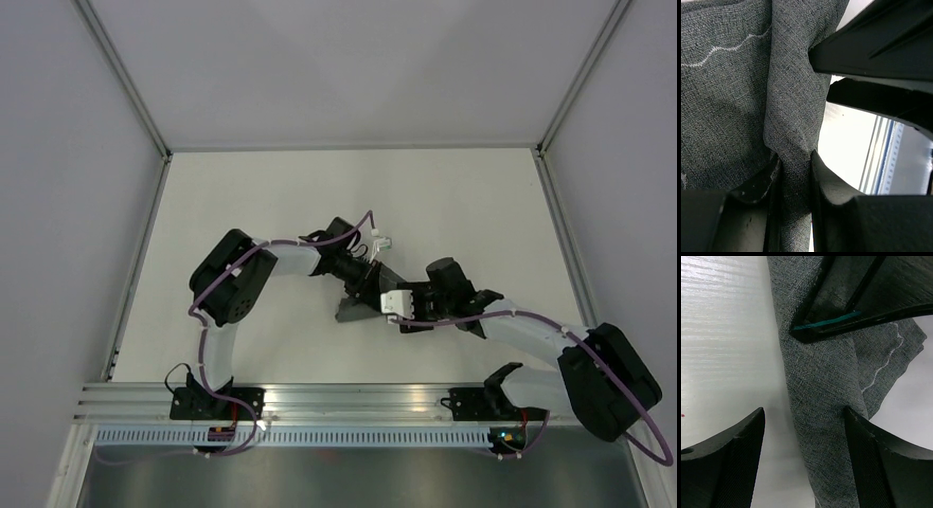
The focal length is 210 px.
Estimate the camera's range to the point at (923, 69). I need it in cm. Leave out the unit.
9.8
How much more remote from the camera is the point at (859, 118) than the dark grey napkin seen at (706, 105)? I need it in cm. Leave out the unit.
15.7
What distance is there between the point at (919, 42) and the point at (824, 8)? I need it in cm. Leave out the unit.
5.9
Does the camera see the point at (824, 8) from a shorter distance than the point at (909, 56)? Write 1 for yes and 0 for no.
0
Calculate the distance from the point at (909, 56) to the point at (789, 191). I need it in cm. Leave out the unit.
9.5
